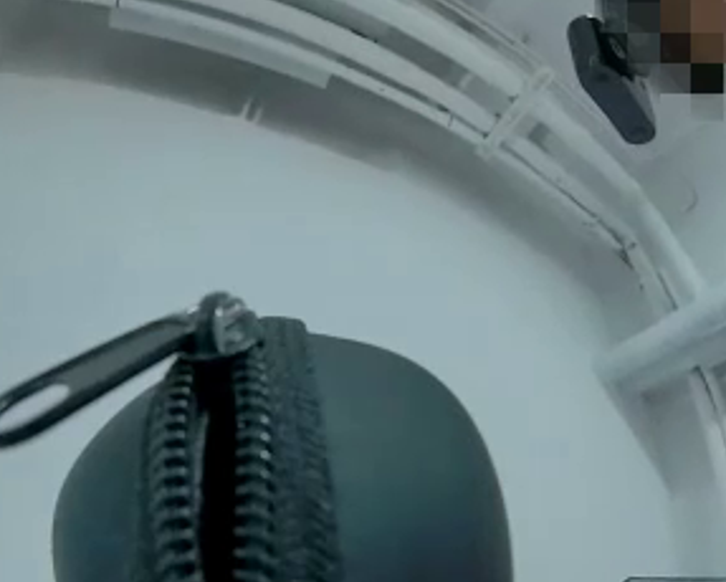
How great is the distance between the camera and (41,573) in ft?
1.122

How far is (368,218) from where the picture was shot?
52.70 inches

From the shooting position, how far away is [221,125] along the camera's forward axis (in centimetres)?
130.0

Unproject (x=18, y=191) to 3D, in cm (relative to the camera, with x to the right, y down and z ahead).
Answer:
(-83.1, -31.0, 75.0)

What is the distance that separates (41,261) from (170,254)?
0.296m

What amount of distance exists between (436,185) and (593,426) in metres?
1.185

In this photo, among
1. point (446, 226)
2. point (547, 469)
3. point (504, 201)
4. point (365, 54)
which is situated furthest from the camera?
point (504, 201)

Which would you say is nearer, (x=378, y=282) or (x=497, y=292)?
(x=378, y=282)

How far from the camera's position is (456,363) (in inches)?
44.24

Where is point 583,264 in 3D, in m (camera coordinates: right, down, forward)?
(1.280, -0.198, 2.210)

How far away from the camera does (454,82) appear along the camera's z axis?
1510mm

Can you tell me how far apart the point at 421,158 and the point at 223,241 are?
1.213 metres

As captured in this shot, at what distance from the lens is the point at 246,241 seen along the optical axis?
99.9 centimetres

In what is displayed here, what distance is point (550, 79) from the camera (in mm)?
1399

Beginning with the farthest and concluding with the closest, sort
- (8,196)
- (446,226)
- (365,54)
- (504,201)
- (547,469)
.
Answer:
(504,201), (446,226), (365,54), (547,469), (8,196)

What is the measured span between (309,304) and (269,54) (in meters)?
1.010

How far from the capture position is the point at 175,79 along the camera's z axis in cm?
138.1

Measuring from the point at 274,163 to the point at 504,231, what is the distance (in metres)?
1.125

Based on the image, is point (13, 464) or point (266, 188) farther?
point (266, 188)

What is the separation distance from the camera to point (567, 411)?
4.286ft

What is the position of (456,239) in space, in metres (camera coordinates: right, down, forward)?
(0.368, -0.209, 1.565)

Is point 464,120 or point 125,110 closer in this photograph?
point 125,110

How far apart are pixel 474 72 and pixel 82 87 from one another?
4.555 feet
